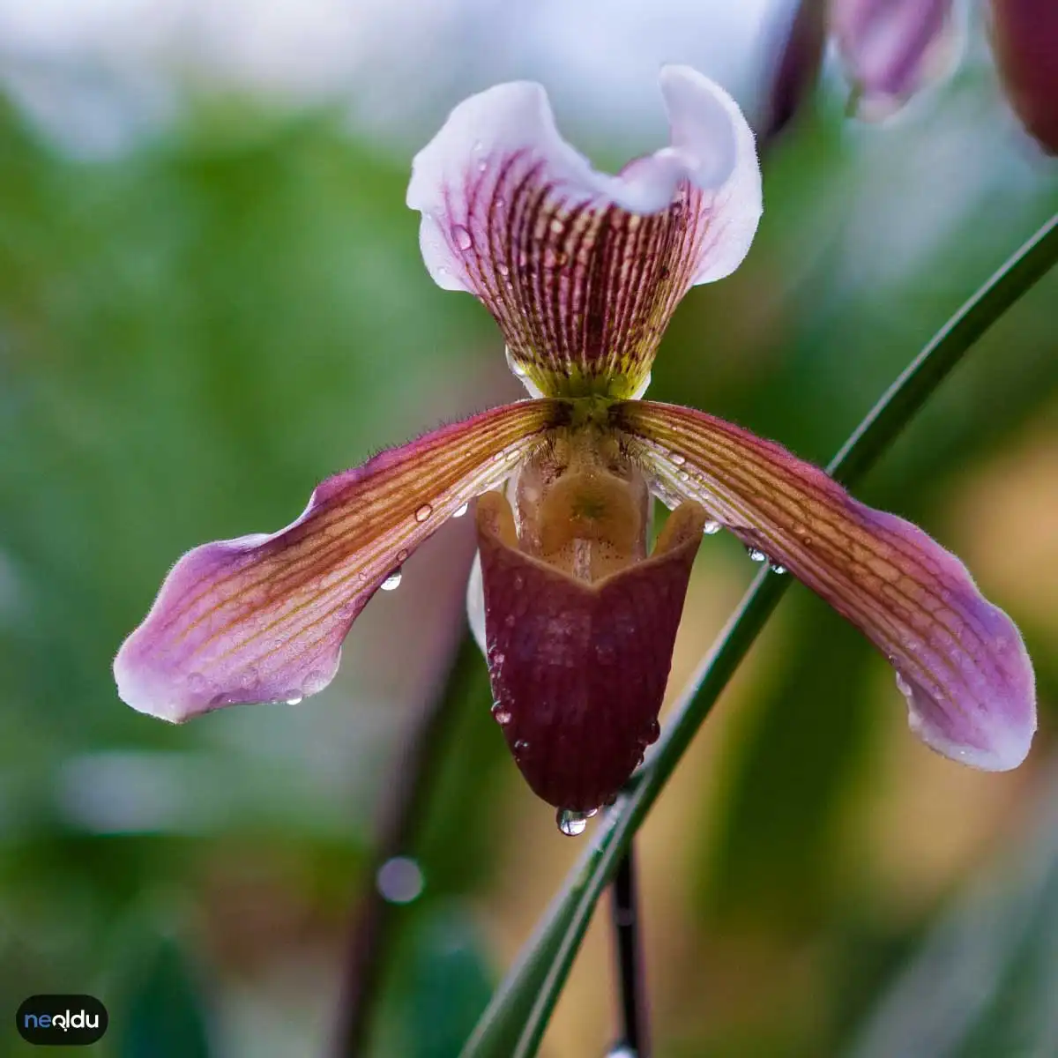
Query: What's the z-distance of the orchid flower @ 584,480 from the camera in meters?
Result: 0.153 m
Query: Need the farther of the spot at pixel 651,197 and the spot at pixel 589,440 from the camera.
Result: the spot at pixel 589,440
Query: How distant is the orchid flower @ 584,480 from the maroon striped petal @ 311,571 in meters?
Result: 0.029 m
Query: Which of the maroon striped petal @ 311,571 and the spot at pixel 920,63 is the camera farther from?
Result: the spot at pixel 920,63
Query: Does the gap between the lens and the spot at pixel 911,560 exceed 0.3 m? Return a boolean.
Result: false
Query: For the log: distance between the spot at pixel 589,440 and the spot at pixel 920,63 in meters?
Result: 0.072 m
